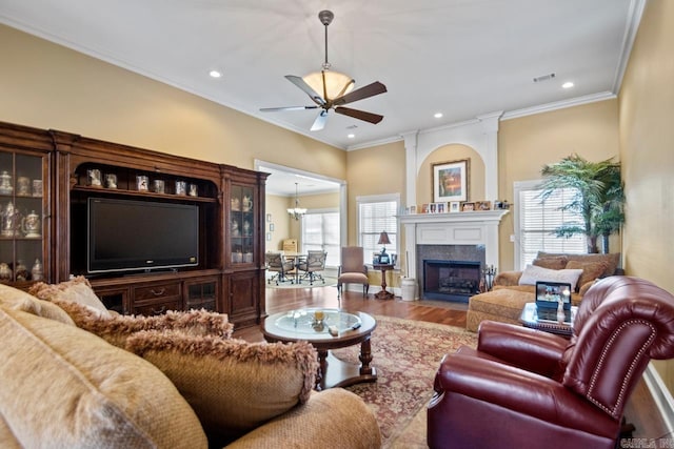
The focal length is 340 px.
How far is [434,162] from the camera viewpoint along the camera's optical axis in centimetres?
644

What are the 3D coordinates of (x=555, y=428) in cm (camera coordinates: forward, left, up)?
(148, -96, -89)

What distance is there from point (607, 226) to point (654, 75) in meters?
2.35

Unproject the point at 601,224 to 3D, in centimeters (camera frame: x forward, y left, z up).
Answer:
(446, -348, 0)

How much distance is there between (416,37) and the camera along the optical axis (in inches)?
136

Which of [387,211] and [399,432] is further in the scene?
[387,211]

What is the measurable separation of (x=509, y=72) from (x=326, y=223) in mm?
7807

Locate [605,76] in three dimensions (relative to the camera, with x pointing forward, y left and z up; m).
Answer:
(4.34, -3.43, 1.90)

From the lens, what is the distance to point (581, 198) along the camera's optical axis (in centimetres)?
471

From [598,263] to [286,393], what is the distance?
4708mm

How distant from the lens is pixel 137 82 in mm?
3951

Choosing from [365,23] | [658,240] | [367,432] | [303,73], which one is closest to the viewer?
[367,432]

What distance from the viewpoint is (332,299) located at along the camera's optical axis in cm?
673

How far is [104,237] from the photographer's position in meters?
3.53

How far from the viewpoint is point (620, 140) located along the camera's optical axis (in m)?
4.63

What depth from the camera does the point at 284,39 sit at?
11.4 ft

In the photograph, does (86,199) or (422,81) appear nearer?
(86,199)

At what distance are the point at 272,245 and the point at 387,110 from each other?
7565 mm

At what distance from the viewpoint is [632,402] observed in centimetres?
255

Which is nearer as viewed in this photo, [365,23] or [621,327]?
[621,327]

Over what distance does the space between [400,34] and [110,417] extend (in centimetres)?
375

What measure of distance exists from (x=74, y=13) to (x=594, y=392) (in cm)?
456

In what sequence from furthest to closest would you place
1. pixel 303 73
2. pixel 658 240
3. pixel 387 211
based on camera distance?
pixel 387 211 → pixel 303 73 → pixel 658 240
